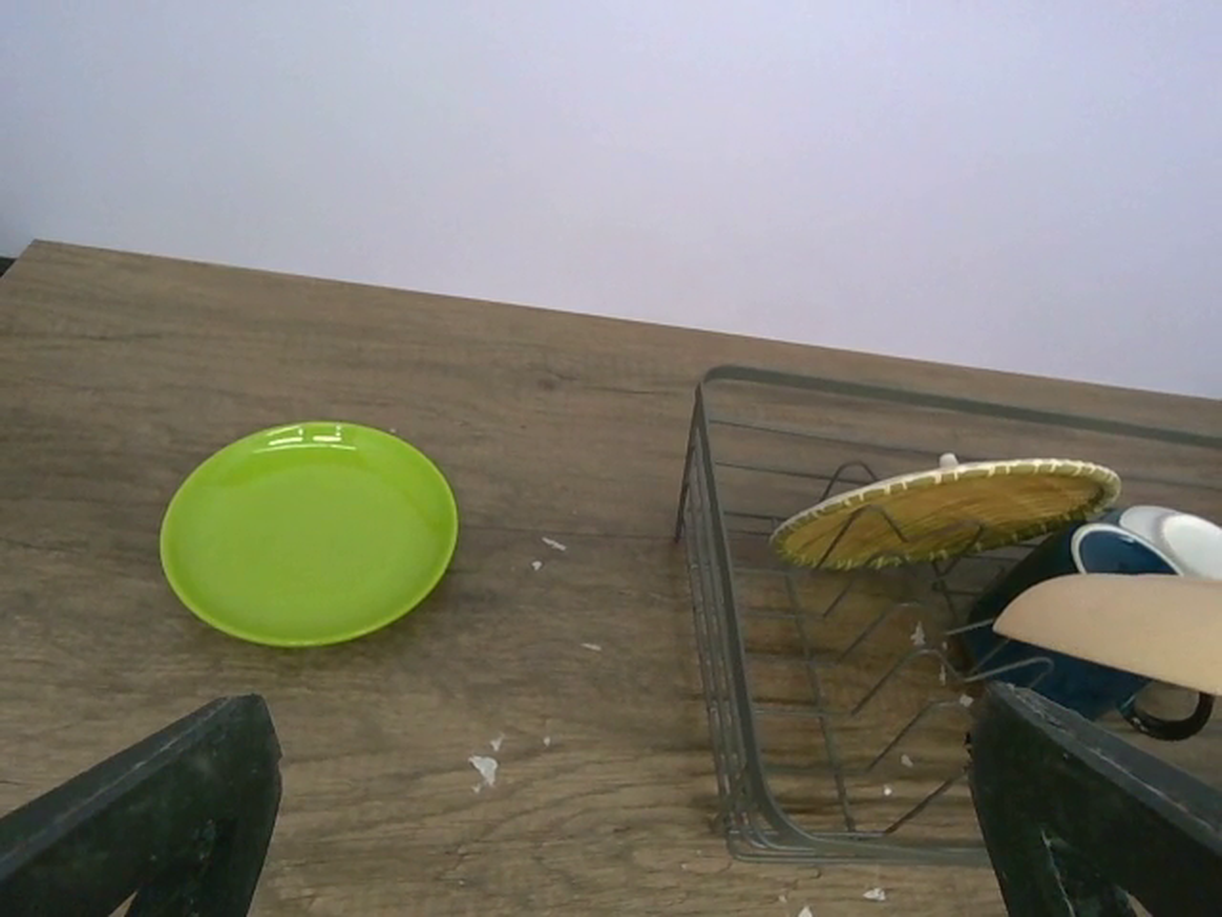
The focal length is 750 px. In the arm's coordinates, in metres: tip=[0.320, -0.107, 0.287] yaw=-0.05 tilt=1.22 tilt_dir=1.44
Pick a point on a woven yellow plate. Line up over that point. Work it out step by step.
Woven yellow plate: pixel (948, 511)
Where the gripper would land: below the picture
Offset right in the picture ~ 0.212 m
Offset up in the picture ~ 0.217 m
Picture right, in the arm's axes = (cos(yaw), sin(yaw)) = (cos(-0.05), sin(-0.05)) = (0.999, -0.050)
Picture up, in the arm's axes = (-sin(yaw), cos(yaw)) = (0.050, 0.999)
Move = offset right * picture right + offset up * picture up = 0.212 * (0.999, -0.050) + 0.217 * (0.050, 0.999) = (0.223, 0.206) m
New position = tip + move = (0.320, -0.107) + (0.223, 0.206) = (0.543, 0.099) m
Distance to move = sqrt(0.223**2 + 0.206**2) = 0.304 m
Lined up before the move (within 0.02 m)? 0.304 >= 0.02, so no
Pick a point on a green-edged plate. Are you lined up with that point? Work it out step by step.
Green-edged plate: pixel (312, 533)
Where the gripper would land: below the picture
Offset right in the picture ~ -0.118 m
Offset up in the picture ~ 0.224 m
Picture right, in the arm's axes = (cos(yaw), sin(yaw)) = (cos(-0.05), sin(-0.05)) = (0.999, -0.050)
Picture up, in the arm's axes = (-sin(yaw), cos(yaw)) = (0.050, 0.999)
Move = offset right * picture right + offset up * picture up = -0.118 * (0.999, -0.050) + 0.224 * (0.050, 0.999) = (-0.107, 0.230) m
New position = tip + move = (0.320, -0.107) + (-0.107, 0.230) = (0.213, 0.123) m
Distance to move = sqrt((-0.107)**2 + 0.230**2) = 0.254 m
Lined up (within 0.02 m)? 0.254 >= 0.02, so no
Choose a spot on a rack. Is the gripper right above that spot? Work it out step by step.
Rack: pixel (842, 686)
Where the gripper would land: below the picture
Offset right in the picture ~ 0.189 m
Offset up in the picture ~ 0.169 m
Picture right, in the arm's axes = (cos(yaw), sin(yaw)) = (cos(-0.05), sin(-0.05)) = (0.999, -0.050)
Picture up, in the arm's axes = (-sin(yaw), cos(yaw)) = (0.050, 0.999)
Move = offset right * picture right + offset up * picture up = 0.189 * (0.999, -0.050) + 0.169 * (0.050, 0.999) = (0.197, 0.159) m
New position = tip + move = (0.320, -0.107) + (0.197, 0.159) = (0.517, 0.052) m
Distance to move = sqrt(0.197**2 + 0.159**2) = 0.253 m
Lined up (within 0.02 m)? 0.253 >= 0.02, so no
